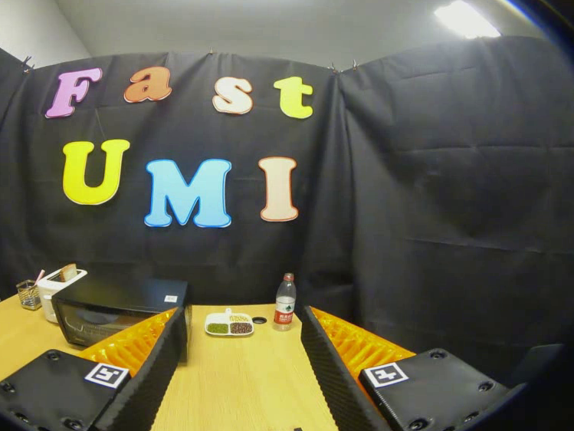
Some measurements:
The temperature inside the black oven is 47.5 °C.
Roughly how far is point [106, 322] from the wooden table at [227, 389] in the actual scene? No need to be exact. 0.33 m
Farther one, point [351, 269] or the small dark cap at [259, 320]? Point [351, 269]
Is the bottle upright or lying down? Upright
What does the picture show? A gripper faces a wooden table holding a black oven, a divided white dish and a bottle, in front of a dark curtain with colourful letters.
Give the 3D distance separating the black toaster oven at [119, 309] and the small dark cap at [259, 320]. No need to be exact. 0.45 m
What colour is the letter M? Light blue
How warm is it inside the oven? It is 47.5 °C inside the oven.
